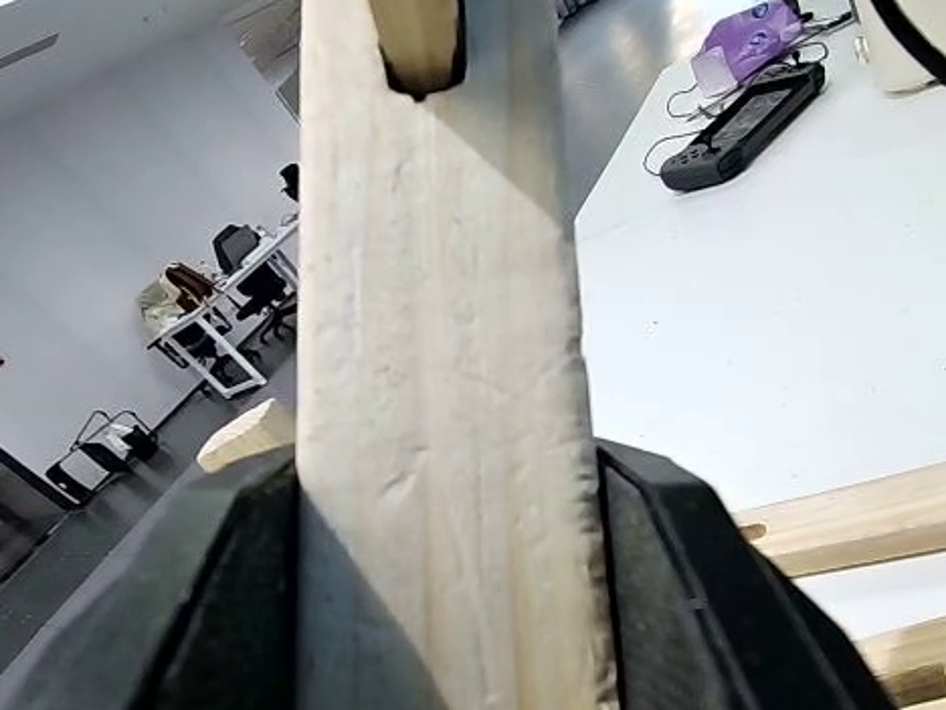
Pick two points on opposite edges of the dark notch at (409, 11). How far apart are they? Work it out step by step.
True size ≈ 1.2 cm
Opposite edges: (375, 19), (461, 1)
Size in pixels = √((461 − 375)² + (19 − 1)²) = 88 px
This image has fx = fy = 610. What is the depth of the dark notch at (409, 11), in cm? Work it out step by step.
Depth = focal length × true size / size in pixels = 610 × 1.2 / 88 = 8.3 cm
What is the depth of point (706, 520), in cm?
6.6
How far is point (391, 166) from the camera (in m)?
0.089
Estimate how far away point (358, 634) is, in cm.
7.4
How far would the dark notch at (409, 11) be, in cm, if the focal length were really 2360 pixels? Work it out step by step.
Depth = focal length × true size / size in pixels = 2360 × 1.2 / 88 = 32.2 cm
